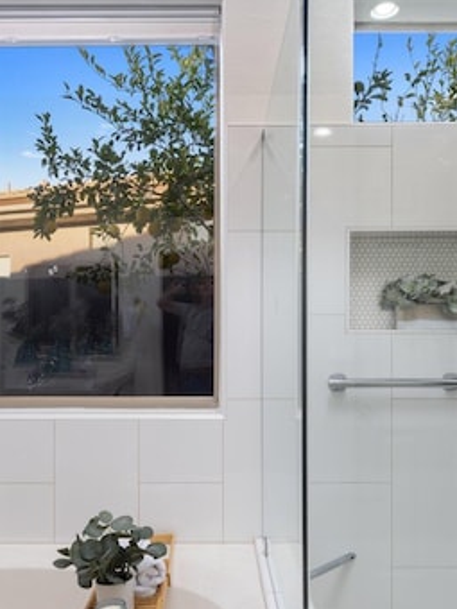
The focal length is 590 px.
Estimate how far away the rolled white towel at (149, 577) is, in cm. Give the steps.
Edges: (148, 556), (148, 597)
Actual span ≈ 10.9 cm
Apparent span = 597 - 556 = 41 px
Distance from the camera = focal length · actual span / apparent span = 590 · 10.9 / 41 = 156.9 cm
